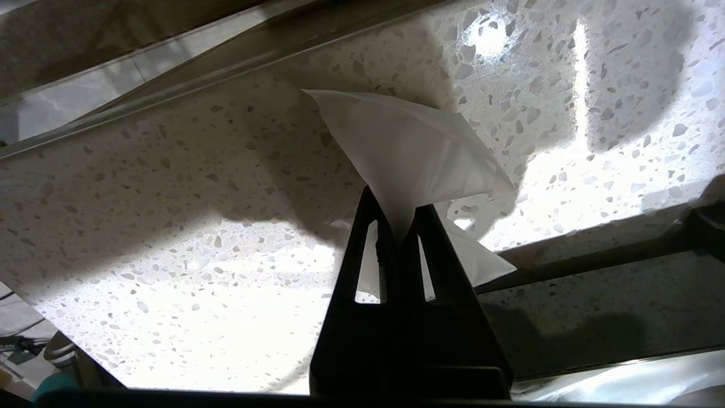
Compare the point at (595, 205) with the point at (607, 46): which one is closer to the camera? For the point at (595, 205) versus the point at (607, 46), closer to the camera is the point at (607, 46).
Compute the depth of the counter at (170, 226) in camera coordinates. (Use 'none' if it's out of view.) The counter at (170, 226) sits 141 mm from the camera.
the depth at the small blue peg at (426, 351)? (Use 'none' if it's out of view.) none
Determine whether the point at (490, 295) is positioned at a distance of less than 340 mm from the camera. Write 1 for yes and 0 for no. 1
